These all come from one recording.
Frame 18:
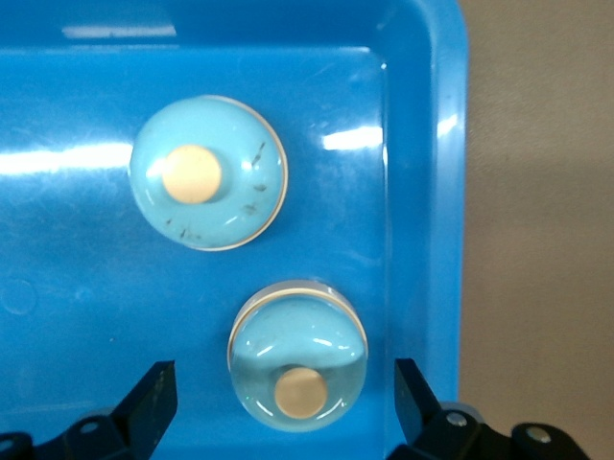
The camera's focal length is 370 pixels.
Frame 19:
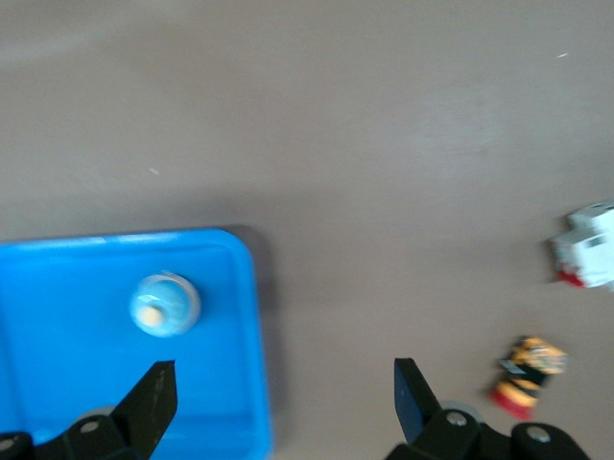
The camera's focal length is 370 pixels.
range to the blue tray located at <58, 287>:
40.7 cm
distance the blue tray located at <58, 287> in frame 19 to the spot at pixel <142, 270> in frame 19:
10.2 cm
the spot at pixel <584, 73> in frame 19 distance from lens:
33.9 cm
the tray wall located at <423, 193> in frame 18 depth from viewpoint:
15.0 cm
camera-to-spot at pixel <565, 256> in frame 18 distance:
18.5 cm
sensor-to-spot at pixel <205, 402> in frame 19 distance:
41.5 cm
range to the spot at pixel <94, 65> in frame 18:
15.9 cm
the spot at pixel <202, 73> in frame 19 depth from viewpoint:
36.5 cm
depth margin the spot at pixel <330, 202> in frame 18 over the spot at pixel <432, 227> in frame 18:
2.5 cm
